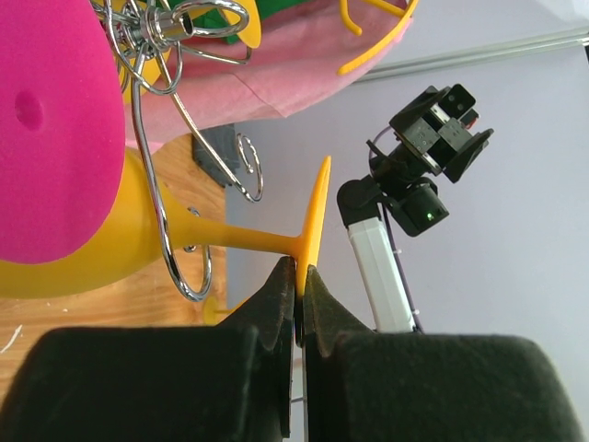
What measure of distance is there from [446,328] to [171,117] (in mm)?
752

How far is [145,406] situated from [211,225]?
4.76 inches

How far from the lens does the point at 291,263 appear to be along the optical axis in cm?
13.7

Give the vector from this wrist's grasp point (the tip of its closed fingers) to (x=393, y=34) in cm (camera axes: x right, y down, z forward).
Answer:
(7.6, -17.1, 13.6)

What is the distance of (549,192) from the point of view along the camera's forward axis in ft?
2.688

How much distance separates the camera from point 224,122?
0.370 meters

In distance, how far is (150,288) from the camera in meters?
0.639

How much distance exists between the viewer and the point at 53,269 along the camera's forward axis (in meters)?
0.118

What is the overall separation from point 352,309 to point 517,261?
1.296ft

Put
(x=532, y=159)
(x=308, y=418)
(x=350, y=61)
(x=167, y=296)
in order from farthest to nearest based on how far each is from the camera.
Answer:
(x=532, y=159) → (x=167, y=296) → (x=350, y=61) → (x=308, y=418)

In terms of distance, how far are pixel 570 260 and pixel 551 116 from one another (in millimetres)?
341

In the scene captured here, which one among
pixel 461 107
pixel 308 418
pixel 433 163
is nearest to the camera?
pixel 308 418

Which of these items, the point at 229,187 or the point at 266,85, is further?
the point at 229,187

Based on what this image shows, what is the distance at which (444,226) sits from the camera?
869mm

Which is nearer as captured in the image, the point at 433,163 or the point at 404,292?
the point at 433,163

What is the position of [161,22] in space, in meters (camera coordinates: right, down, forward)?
(-0.068, -0.099, 0.175)

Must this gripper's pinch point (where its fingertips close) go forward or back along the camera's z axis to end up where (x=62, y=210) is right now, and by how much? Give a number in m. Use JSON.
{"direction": "back", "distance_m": 0.049}

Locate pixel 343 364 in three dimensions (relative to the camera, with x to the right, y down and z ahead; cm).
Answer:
(0.4, 1.4, 3.5)

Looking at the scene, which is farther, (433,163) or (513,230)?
(513,230)

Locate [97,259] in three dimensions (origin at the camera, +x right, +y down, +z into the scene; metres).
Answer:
(-0.072, 0.012, 0.127)

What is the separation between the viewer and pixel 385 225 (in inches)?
22.12

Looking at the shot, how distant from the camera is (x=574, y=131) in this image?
0.825m

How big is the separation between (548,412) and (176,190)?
0.775 meters

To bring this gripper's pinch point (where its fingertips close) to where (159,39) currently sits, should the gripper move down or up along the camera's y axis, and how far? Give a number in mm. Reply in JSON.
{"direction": "up", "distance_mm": 112}

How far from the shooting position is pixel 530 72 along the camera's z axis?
87.5 cm

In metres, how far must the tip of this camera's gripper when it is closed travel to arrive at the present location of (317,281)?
0.032

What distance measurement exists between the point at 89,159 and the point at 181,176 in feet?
2.303
